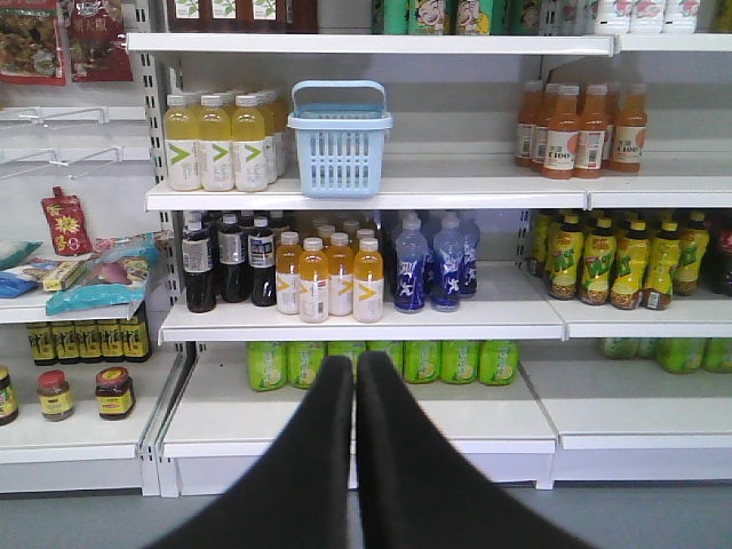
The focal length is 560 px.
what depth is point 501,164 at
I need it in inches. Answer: Maybe 55.0 inches.
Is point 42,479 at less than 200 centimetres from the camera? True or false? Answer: true
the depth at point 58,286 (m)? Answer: I'd say 1.233 metres.
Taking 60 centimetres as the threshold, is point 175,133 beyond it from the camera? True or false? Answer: true
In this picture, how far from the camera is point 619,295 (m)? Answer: Around 1.300 metres.
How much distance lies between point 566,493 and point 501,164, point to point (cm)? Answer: Just about 79.1 centimetres.
